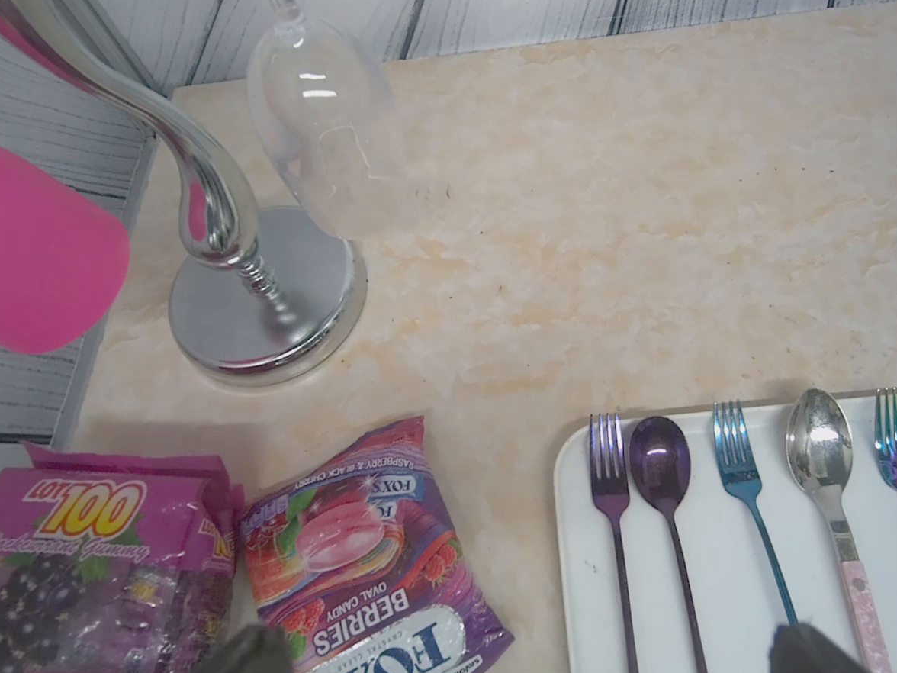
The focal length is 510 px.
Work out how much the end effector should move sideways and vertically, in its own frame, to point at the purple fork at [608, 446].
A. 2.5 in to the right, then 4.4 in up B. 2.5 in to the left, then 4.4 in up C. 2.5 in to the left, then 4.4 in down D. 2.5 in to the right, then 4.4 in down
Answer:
D
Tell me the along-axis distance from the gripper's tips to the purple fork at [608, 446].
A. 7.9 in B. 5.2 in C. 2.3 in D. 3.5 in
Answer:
A
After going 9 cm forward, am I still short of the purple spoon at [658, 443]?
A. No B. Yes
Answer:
B
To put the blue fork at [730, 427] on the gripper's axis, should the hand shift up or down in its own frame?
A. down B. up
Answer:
A
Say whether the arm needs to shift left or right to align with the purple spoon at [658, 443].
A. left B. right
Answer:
B
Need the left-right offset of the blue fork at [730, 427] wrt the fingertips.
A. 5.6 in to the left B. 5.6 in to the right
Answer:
B
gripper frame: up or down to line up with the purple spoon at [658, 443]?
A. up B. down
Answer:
B
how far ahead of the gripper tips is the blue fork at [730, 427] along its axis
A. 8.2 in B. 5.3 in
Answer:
A
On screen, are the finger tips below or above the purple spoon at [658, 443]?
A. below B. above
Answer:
A
